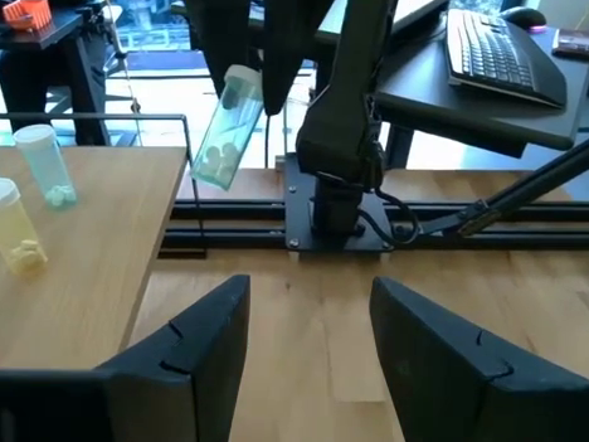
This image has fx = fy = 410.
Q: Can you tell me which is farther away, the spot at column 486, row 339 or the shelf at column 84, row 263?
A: The shelf at column 84, row 263
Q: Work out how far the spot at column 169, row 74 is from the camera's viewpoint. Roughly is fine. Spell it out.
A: One hundred eight inches
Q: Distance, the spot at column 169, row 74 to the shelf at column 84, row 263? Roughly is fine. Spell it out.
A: One hundred nine inches
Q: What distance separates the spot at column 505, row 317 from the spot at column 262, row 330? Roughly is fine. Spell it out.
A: Ten inches
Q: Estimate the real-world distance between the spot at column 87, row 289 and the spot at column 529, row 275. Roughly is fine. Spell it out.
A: Eighteen inches
